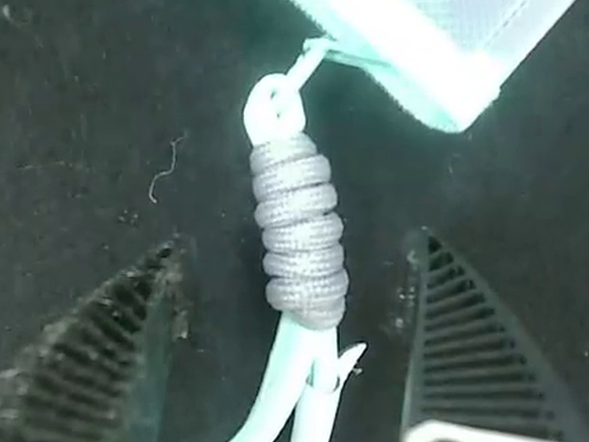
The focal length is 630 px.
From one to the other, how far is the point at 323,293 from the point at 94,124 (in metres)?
0.063

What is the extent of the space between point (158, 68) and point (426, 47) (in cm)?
5.8

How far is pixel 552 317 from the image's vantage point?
0.548 ft

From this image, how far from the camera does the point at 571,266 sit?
6.48 inches

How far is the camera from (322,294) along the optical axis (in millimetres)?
131

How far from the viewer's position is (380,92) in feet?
0.482

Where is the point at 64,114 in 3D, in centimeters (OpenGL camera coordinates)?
(-5.1, 2.4, -13.7)

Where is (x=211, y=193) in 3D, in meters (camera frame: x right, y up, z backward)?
(-0.019, 0.006, -0.146)

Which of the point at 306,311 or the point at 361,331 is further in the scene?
the point at 361,331

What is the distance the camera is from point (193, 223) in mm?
147

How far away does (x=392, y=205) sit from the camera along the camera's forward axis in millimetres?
154

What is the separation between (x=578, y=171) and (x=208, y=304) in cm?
9.6

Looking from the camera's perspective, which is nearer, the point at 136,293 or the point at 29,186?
the point at 136,293

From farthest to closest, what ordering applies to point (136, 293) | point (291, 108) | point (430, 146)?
point (430, 146) > point (291, 108) > point (136, 293)

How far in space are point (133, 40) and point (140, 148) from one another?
2.4 cm

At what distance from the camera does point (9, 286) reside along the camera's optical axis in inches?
5.65

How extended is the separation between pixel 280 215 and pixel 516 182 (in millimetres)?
64

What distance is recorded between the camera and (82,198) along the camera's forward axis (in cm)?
14.2

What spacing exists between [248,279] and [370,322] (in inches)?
1.28

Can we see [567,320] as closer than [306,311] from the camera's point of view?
No

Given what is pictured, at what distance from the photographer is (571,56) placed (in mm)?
152

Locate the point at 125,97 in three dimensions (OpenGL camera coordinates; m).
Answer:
(-0.038, 0.028, -0.138)

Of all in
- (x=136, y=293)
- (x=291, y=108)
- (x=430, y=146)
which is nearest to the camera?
(x=136, y=293)
